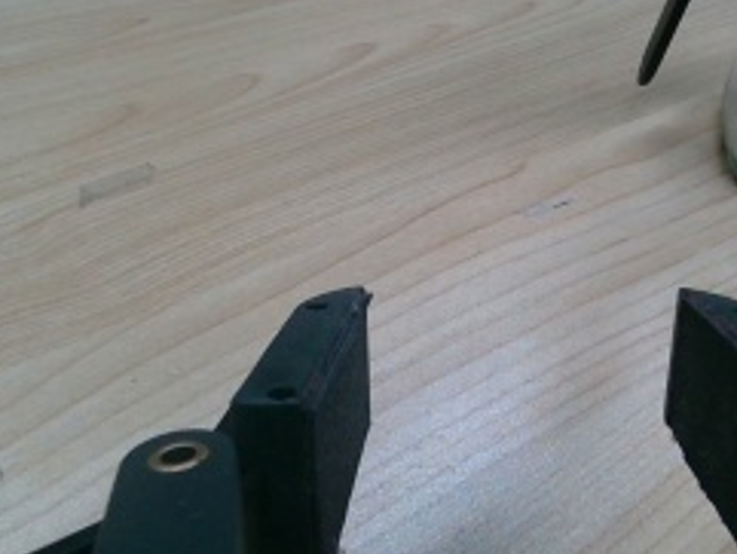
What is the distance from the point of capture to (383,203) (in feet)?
0.650

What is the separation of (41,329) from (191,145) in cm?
7.8

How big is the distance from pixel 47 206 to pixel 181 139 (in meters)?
0.045

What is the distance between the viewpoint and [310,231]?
19.0cm

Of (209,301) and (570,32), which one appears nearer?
(209,301)

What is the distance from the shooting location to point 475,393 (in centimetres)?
14.9

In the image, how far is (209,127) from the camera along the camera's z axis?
228mm

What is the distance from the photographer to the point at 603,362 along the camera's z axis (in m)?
0.153

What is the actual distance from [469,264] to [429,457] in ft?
0.196

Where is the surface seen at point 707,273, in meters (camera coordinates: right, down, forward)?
(0.094, -0.001, 0.173)

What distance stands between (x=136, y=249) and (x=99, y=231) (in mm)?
14

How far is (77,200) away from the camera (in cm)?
20.1

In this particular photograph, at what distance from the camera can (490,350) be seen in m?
0.157

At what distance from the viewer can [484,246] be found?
18.4 cm

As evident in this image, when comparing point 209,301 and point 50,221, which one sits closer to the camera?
point 209,301

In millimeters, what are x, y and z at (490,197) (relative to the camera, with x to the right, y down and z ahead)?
(37, -24, 199)

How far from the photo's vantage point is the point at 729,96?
212mm

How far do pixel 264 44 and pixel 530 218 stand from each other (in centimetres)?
13.6

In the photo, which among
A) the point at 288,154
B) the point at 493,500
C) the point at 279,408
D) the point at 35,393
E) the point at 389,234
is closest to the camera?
the point at 279,408

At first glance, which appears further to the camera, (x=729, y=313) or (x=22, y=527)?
(x=22, y=527)

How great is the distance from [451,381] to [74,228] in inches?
4.43

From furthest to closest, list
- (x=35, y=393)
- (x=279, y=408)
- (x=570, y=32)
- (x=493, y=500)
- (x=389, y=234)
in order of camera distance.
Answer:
(x=570, y=32) > (x=389, y=234) > (x=35, y=393) > (x=493, y=500) > (x=279, y=408)

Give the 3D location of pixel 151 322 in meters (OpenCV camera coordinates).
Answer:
(-0.051, 0.011, 0.167)
